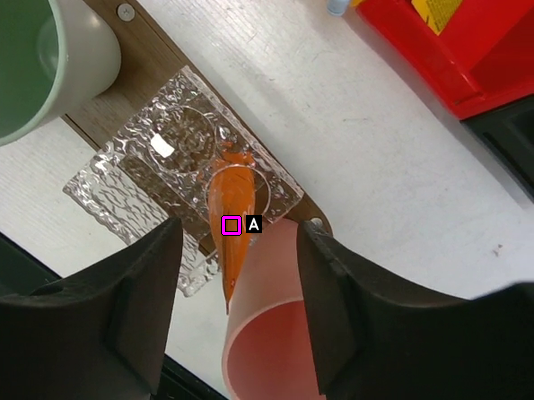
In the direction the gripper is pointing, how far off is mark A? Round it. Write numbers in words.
One centimetre.
